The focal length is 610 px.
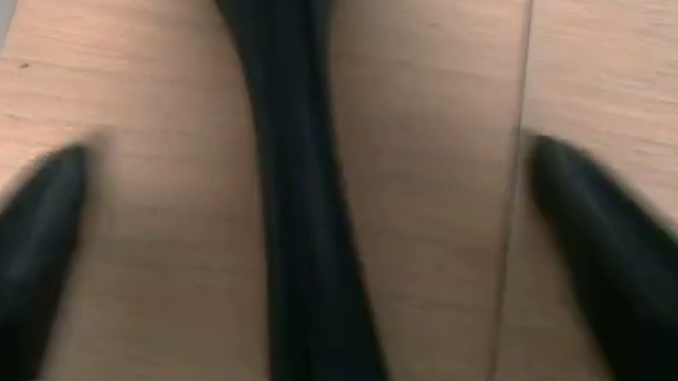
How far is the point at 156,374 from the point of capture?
132mm

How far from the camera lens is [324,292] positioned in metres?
0.123

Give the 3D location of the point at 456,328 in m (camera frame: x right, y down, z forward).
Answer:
(0.025, 0.030, 0.136)

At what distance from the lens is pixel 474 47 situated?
0.155 meters

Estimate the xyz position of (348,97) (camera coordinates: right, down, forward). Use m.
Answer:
(0.002, -0.023, 0.150)

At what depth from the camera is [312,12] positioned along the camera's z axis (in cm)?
14.0

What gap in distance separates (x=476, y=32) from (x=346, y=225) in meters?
0.063

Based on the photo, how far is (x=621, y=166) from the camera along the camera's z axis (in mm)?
147

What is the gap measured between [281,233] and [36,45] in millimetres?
88

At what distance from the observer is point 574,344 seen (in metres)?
0.136

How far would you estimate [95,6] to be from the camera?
0.157 m

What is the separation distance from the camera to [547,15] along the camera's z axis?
0.157 metres

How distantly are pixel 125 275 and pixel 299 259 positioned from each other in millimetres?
44

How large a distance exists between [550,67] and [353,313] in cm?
7.9

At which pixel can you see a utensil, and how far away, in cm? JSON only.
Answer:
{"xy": [294, 138], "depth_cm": 13.2}
